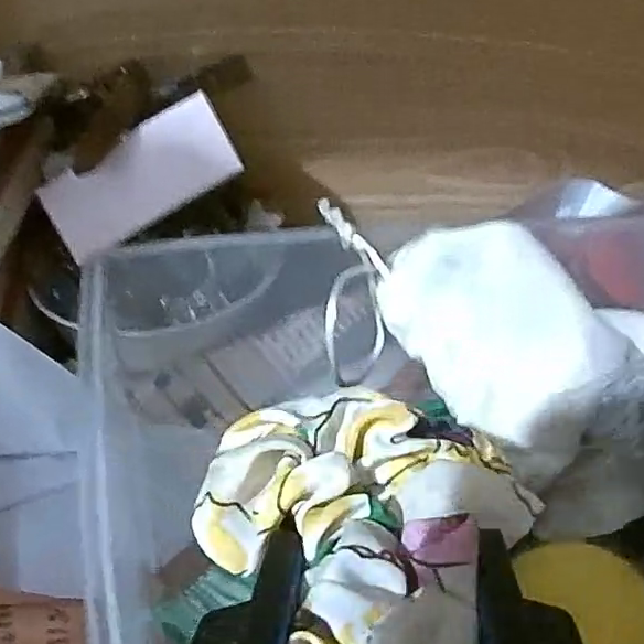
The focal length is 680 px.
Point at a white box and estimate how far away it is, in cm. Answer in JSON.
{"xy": [145, 172], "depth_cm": 22.3}
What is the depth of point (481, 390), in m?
0.186
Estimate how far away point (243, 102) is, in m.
0.286
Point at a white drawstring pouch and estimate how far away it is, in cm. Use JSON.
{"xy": [492, 332], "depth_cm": 18.3}
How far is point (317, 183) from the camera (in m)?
0.324
